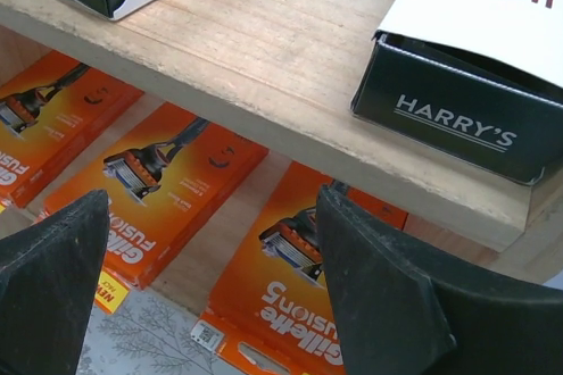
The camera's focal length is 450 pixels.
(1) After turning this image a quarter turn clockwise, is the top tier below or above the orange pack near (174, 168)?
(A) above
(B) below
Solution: B
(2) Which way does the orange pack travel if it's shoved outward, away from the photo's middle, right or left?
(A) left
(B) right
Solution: A
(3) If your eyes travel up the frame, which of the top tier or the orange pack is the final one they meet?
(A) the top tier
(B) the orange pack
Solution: A
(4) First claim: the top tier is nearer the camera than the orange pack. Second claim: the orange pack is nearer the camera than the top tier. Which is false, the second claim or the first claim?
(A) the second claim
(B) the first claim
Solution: A
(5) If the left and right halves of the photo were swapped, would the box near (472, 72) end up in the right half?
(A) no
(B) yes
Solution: A
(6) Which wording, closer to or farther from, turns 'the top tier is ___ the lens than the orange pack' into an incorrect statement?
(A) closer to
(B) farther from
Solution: B
